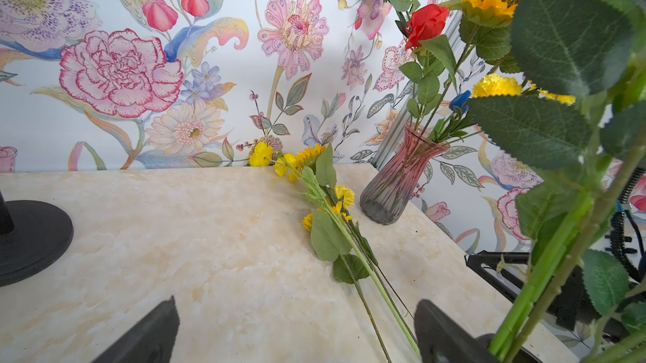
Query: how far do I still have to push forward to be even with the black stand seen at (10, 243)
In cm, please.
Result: 14.8 centimetres
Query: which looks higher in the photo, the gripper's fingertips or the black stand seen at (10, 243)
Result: The black stand seen at (10, 243)
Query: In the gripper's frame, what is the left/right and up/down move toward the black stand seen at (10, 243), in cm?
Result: Left: 32.1 centimetres, down: 9.6 centimetres
